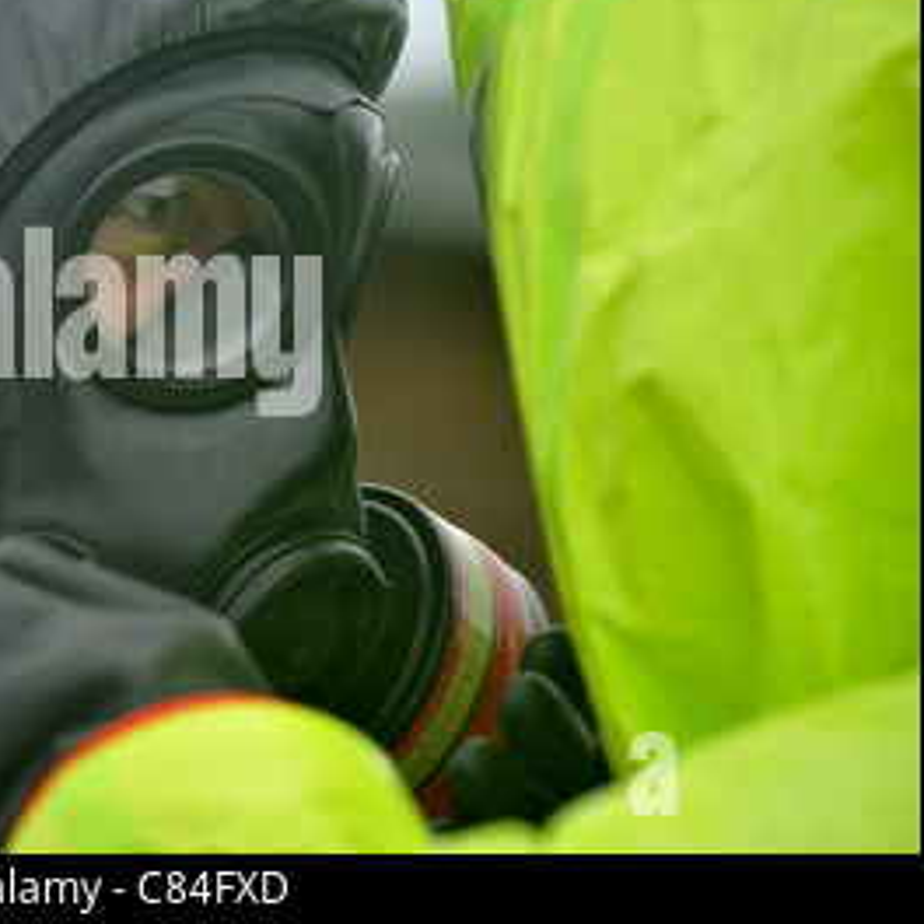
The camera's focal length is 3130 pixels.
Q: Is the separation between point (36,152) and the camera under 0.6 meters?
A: No
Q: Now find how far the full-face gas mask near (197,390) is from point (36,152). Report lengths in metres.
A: Roughly 0.102 meters.
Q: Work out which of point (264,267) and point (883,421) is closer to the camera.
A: Closer: point (883,421)
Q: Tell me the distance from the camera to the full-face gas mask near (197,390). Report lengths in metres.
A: The camera is 1.112 meters from the full-face gas mask near (197,390).
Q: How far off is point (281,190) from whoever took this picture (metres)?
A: Close to 1.121 meters.
